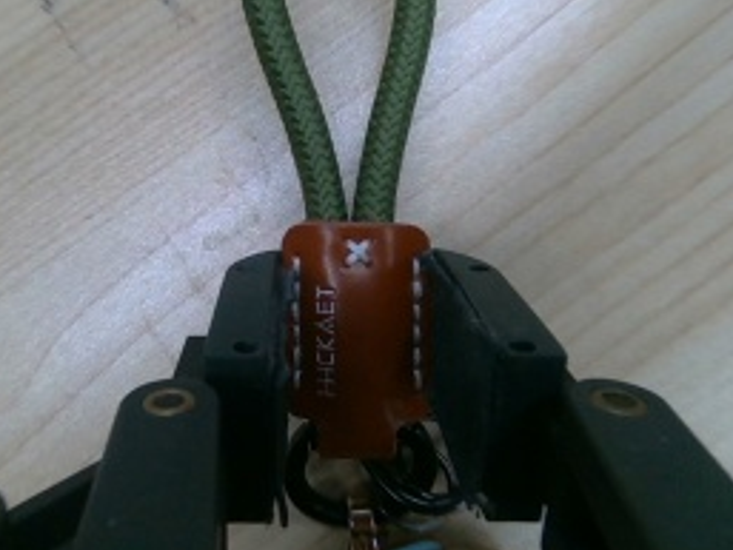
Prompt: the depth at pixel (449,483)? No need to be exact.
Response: Approx. 10 centimetres

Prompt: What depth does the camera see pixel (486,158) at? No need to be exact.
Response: Approx. 12 centimetres

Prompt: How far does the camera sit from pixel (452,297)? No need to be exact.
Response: Approx. 9 centimetres

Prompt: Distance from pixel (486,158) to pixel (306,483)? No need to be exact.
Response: Approx. 7 centimetres

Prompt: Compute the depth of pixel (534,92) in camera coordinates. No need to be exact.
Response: Approx. 12 centimetres

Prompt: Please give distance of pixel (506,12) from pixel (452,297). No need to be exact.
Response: Approx. 7 centimetres

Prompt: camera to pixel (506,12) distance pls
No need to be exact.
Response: Approx. 12 centimetres

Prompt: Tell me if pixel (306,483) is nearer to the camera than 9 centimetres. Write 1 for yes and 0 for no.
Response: 0

